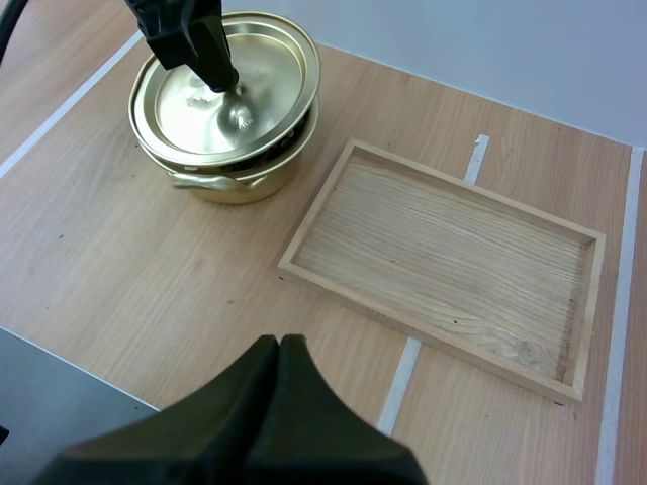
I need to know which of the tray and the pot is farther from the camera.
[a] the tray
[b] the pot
[a]
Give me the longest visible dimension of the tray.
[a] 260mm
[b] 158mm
[a]
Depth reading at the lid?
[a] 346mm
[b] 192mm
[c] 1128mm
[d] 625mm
[a]
